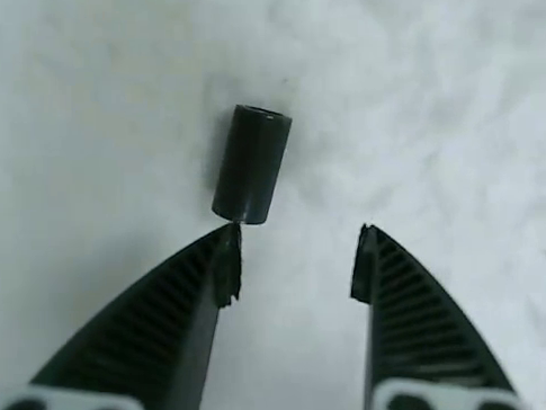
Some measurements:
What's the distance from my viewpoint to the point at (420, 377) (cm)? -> 8.6 centimetres
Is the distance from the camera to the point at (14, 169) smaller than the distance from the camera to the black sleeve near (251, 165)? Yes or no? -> no
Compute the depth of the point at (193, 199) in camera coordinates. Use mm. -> 163 millimetres
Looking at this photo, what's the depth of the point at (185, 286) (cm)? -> 11.2 centimetres
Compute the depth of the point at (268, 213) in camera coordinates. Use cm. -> 16.0 centimetres
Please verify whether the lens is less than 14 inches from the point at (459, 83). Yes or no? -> yes
